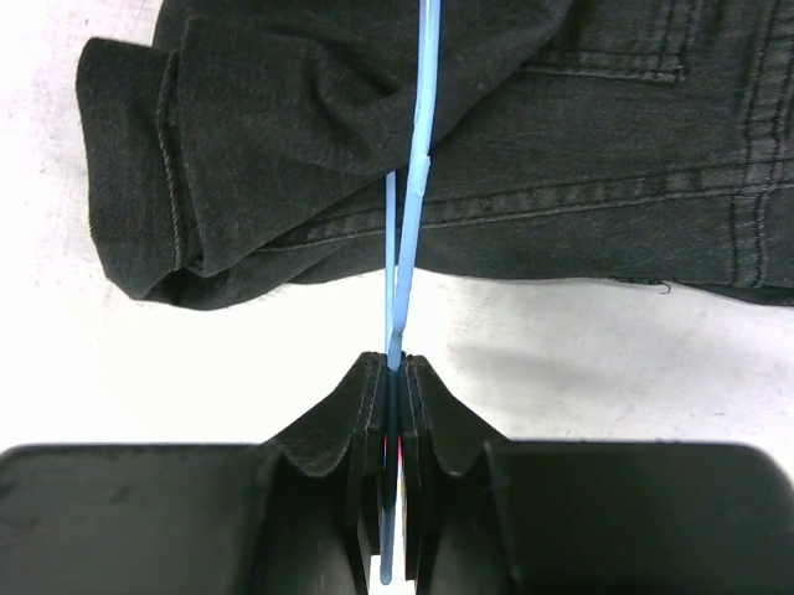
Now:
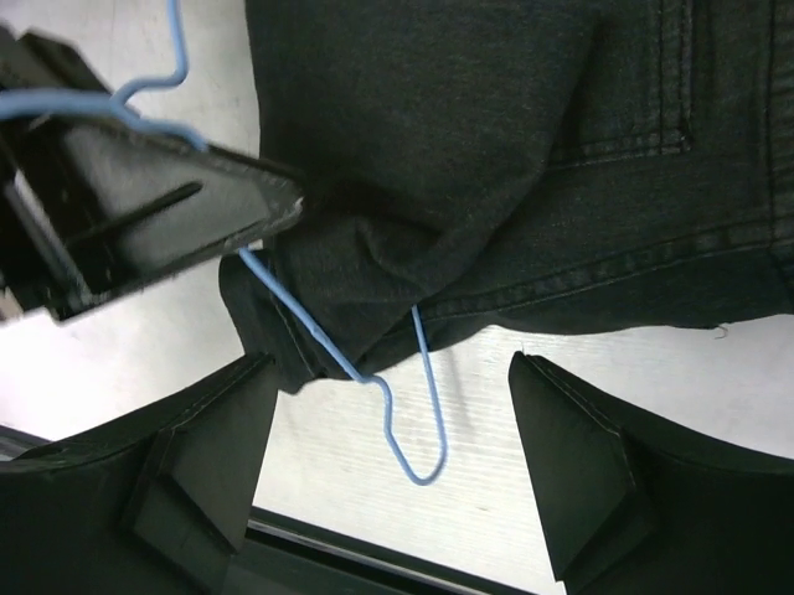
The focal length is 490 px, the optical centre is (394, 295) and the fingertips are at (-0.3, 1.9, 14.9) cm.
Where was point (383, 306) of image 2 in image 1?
[307, 177]
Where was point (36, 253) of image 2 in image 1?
out of view
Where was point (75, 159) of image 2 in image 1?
out of view
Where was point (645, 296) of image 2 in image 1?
[608, 232]
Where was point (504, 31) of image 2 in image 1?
out of view
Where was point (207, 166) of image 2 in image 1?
out of view
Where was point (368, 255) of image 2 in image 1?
[313, 91]
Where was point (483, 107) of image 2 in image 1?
out of view
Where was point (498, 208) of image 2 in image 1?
[495, 60]
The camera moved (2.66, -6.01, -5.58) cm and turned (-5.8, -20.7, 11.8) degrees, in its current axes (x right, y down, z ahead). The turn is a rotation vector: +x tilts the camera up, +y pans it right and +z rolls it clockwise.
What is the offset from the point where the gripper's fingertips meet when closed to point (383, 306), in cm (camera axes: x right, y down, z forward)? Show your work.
Match in image 1: (307, 177)
Lens distortion: small
With the camera's turn undone = (307, 177) rotated by (5.8, 20.7, -11.8) degrees = (457, 126)
Parallax in y = 126 - 306 = -180 px
Pixels from centre = 126 - 295 = -169 px
Depth = (focal length · move down - pixels from centre · move ahead) / parallax = (490 · (-6.01) - (-169) · (-5.58)) / (-180) = (-2944.9 - 943.02) / (-180) = -3887.92 / (-180) = 21.6 cm
Right of the camera = (x - centre x) · depth / focal length = (383 - 394) · 21.6 / 490 = -0.5 cm
Down from the camera = (y - centre y) · depth / focal length = (306 - 295) · 21.6 / 490 = 0.5 cm
Offset = (right, down, depth) - fingertips = (-0.5, 0.5, 21.6) - (-0.3, 1.9, 14.9) = (-0.2, -1.4, 6.7) cm
Between the fingers? no
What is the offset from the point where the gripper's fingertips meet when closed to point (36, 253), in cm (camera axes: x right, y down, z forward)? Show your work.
Match in image 1: out of view, so can't triangulate
Depth by eye ≈ 16.3 cm
Right of the camera ≈ -12.1 cm
Down from the camera ≈ -1.4 cm
Offset = (right, down, depth) - fingertips = (-12.1, -1.4, 16.3) - (-0.3, 1.9, 14.9) = (-11.8, -3.3, 1.4) cm
Between the fingers? no
